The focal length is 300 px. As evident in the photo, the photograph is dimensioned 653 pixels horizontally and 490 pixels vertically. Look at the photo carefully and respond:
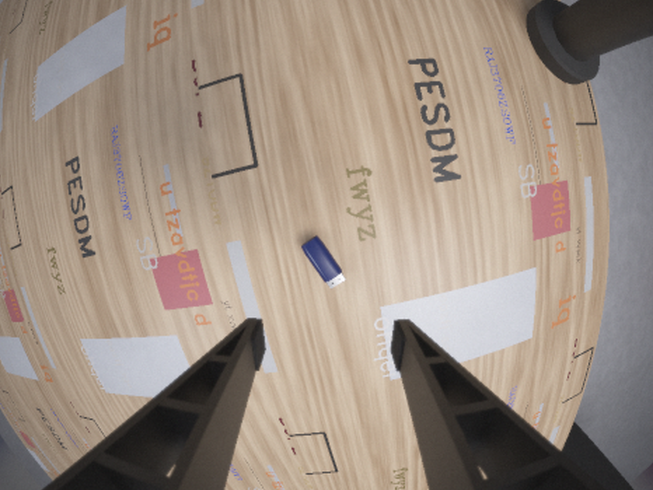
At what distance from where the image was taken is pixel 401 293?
226mm

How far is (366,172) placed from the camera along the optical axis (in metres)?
0.208

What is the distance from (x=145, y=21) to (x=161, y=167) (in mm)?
150

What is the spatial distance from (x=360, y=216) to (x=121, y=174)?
0.208 m

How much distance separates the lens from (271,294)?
227mm

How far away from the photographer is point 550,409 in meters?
0.257

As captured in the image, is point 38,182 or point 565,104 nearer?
point 565,104

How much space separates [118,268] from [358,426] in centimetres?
27.5

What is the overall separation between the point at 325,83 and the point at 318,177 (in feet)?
0.235

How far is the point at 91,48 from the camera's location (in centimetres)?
18.3

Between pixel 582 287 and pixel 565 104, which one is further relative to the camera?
pixel 582 287

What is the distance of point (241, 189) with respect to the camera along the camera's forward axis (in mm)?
211

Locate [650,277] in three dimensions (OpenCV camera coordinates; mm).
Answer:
(1775, 201, 900)

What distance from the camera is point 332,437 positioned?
0.847 feet

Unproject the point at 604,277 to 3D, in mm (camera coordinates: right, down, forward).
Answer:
(307, 39, 222)

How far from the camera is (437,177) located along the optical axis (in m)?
0.207

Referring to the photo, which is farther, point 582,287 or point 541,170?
point 582,287
